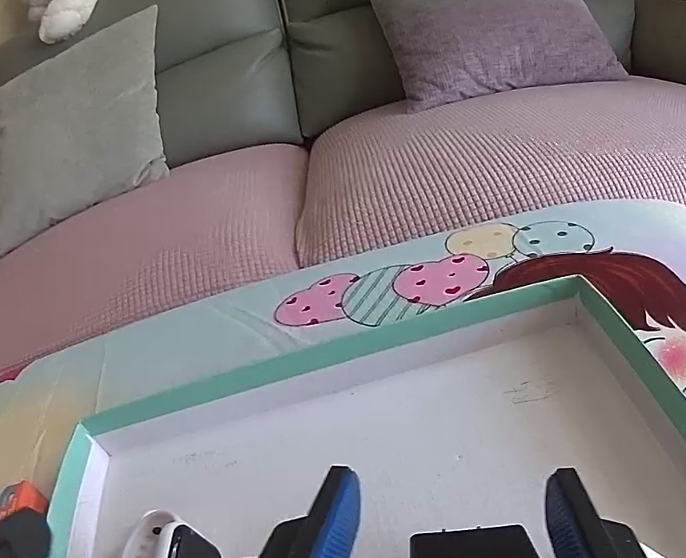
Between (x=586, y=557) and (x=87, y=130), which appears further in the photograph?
(x=87, y=130)

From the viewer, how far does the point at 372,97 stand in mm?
869

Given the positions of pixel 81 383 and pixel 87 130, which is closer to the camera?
pixel 81 383

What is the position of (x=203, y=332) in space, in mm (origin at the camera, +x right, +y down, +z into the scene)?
(-102, 36, 347)

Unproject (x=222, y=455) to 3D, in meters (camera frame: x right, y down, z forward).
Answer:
(-0.064, 0.086, 0.234)

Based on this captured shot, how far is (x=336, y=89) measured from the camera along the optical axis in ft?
2.892

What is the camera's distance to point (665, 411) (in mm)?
163

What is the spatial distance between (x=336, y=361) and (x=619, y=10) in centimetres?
106.6

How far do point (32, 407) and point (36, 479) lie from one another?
8.6 cm

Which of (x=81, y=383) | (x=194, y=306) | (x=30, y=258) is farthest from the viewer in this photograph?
(x=30, y=258)

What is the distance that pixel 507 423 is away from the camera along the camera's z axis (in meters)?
0.202

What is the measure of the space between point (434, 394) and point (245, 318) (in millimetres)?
165

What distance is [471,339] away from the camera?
24.1cm

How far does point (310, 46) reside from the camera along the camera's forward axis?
89.0 cm

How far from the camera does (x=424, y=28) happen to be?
0.733m

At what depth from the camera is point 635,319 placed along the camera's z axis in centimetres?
22.7

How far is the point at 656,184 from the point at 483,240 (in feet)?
0.746

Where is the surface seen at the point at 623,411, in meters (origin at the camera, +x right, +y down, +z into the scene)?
(0.123, 0.057, 0.186)

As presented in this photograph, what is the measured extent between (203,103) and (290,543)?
925 mm

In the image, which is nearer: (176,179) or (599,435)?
(599,435)

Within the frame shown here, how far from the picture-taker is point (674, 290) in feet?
0.777

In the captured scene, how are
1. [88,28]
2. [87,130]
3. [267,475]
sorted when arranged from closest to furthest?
[267,475], [87,130], [88,28]

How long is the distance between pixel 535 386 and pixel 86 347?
36.2cm
